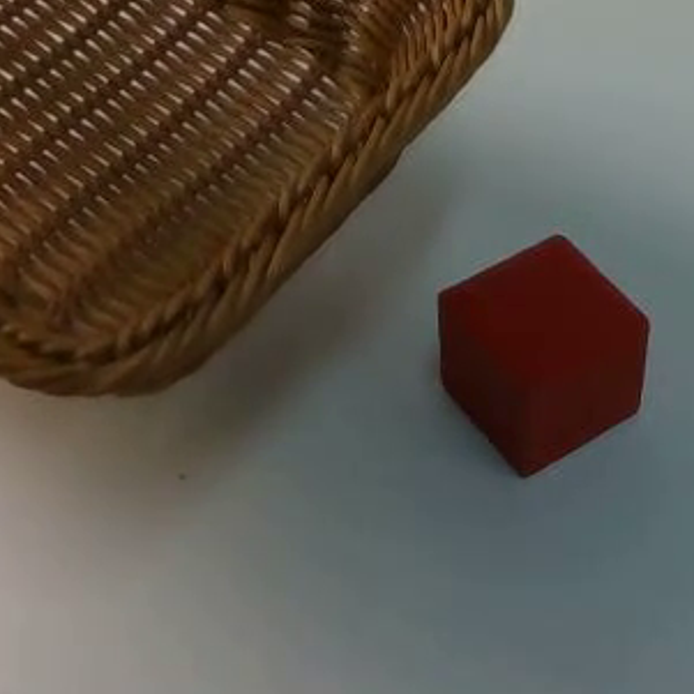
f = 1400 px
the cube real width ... 71 mm
